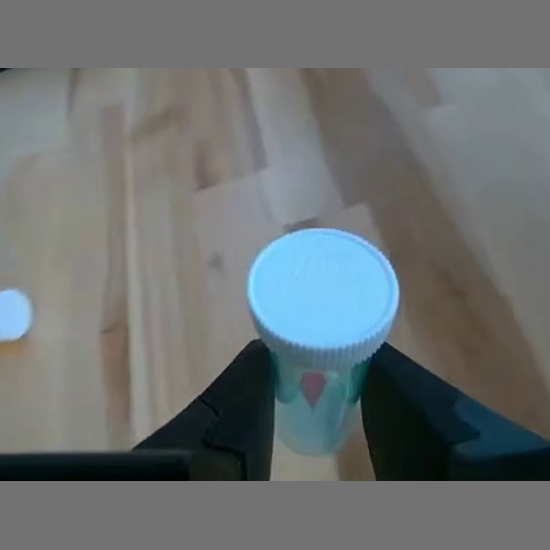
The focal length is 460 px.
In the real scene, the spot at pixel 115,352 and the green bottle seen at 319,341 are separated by 7.0 inches, point to point.
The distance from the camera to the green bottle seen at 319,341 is 2.9 inches.
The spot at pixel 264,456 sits 3.3 inches from the camera.
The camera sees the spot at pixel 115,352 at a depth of 8.9 inches.
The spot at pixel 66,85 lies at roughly 13.1 inches from the camera.
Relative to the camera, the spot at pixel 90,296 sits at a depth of 9.6 inches.
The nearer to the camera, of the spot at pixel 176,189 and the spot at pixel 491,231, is the spot at pixel 491,231.
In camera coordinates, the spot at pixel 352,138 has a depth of 9.8 inches.
